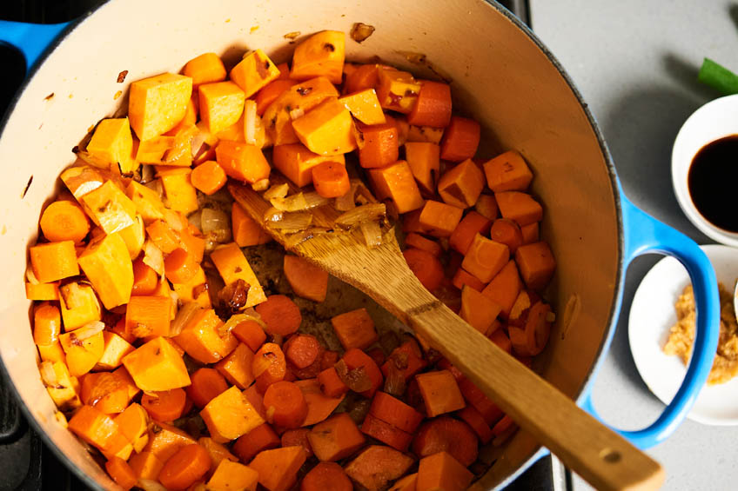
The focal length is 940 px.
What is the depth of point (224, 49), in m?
0.445
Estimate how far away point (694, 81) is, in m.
0.492
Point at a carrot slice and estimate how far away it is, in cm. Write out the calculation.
Location: (184, 467)
Endpoints: (163, 484), (206, 451)
Apparent size = sqrt((206 - 163)^2 + (484 - 451)^2) = 54 px
Actual size ≈ 2.3 cm
Distance from the camera = focal length * actual size / apparent size = 940 * 2.3 / 54 = 40.0 cm
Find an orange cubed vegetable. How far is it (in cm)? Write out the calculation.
Location: (109, 269)
Endpoints: (100, 237), (117, 305)
Apparent size = sqrt((117 - 100)^2 + (305 - 237)^2) = 70 px
Actual size ≈ 3.1 cm
Distance from the camera = focal length * actual size / apparent size = 940 * 3.1 / 70 = 41.6 cm
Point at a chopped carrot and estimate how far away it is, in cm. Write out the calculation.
Location: (446, 440)
Endpoints: (416, 434), (478, 444)
Apparent size = sqrt((478 - 416)^2 + (444 - 434)^2) = 63 px
Actual size ≈ 2.8 cm
Distance from the camera = focal length * actual size / apparent size = 940 * 2.8 / 63 = 41.8 cm
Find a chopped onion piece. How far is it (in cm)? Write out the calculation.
Location: (298, 202)
Endpoints: (271, 204), (327, 199)
Apparent size = sqrt((327 - 271)^2 + (204 - 199)^2) = 56 px
Actual size ≈ 2.7 cm
Distance from the camera = focal length * actual size / apparent size = 940 * 2.7 / 56 = 45.3 cm
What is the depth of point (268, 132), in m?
0.461
